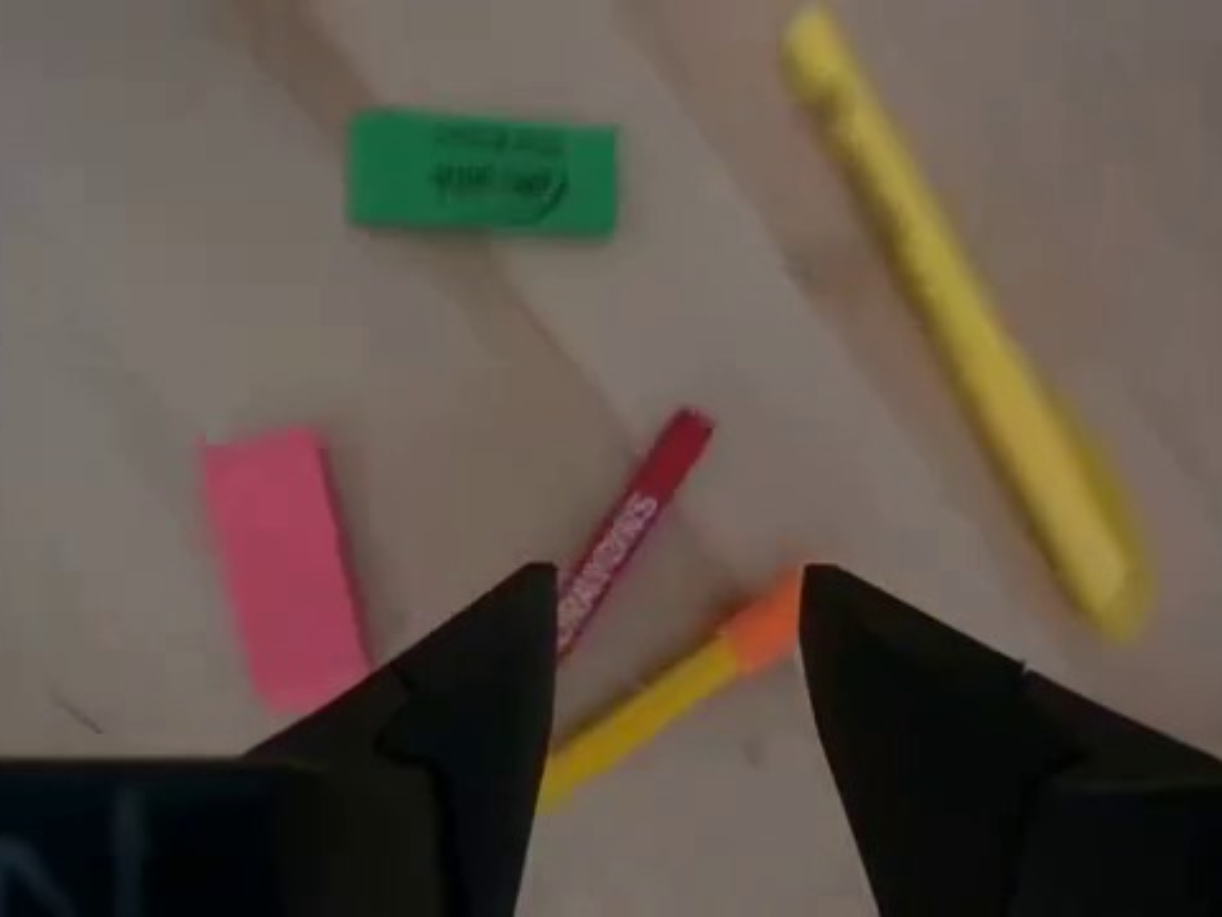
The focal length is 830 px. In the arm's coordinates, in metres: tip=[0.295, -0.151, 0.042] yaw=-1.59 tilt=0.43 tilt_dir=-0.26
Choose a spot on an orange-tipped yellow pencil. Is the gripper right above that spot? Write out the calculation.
Orange-tipped yellow pencil: at (752, 640)
Spot straight below the gripper: (647, 583)
Offset right in the picture ~ 0.018 m
Offset up in the picture ~ -0.011 m
Picture right, in the arm's axes = (cos(yaw), sin(yaw)) = (cos(-1.59), sin(-1.59)) = (-0.019, -1.000)
Picture up, in the arm's axes = (-sin(yaw), cos(yaw)) = (1.000, -0.019)
Move = offset right * picture right + offset up * picture up = 0.018 * (-0.019, -1.000) + (-0.011) * (1.000, -0.019) = (-0.011, -0.018) m
Target = tip + move = (0.295, -0.151) + (-0.011, -0.018) = (0.284, -0.169) m
Distance to move = sqrt((-0.011)**2 + (-0.018)**2) = 0.021 m
Lined up (within 0.02 m)? 0.021 >= 0.02, so no
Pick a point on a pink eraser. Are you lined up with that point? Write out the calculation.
Pink eraser: at (283, 546)
Spot straight below the gripper: (647, 583)
Offset right in the picture ~ -0.064 m
Offset up in the picture ~ 0.008 m
Picture right, in the arm's axes = (cos(yaw), sin(yaw)) = (cos(-1.59), sin(-1.59)) = (-0.019, -1.000)
Picture up, in the arm's axes = (-sin(yaw), cos(yaw)) = (1.000, -0.019)
Move = offset right * picture right + offset up * picture up = -0.064 * (-0.019, -1.000) + 0.008 * (1.000, -0.019) = (0.009, 0.064) m
Target = tip + move = (0.295, -0.151) + (0.009, 0.064) = (0.304, -0.087) m
Distance to move = sqrt(0.009**2 + 0.064**2) = 0.065 m
Lined up (within 0.02 m)? 0.065 >= 0.02, so no
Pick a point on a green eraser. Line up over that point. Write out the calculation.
Green eraser: at (446, 169)
Spot straight below the gripper: (647, 583)
Offset right in the picture ~ -0.037 m
Offset up in the picture ~ 0.074 m
Picture right, in the arm's axes = (cos(yaw), sin(yaw)) = (cos(-1.59), sin(-1.59)) = (-0.019, -1.000)
Picture up, in the arm's axes = (-sin(yaw), cos(yaw)) = (1.000, -0.019)
Move = offset right * picture right + offset up * picture up = -0.037 * (-0.019, -1.000) + 0.074 * (1.000, -0.019) = (0.075, 0.036) m
Target = tip + move = (0.295, -0.151) + (0.075, 0.036) = (0.370, -0.115) m
Distance to move = sqrt(0.075**2 + 0.036**2) = 0.083 m
Lined up already (within 0.02 m)? 0.083 >= 0.02, so no
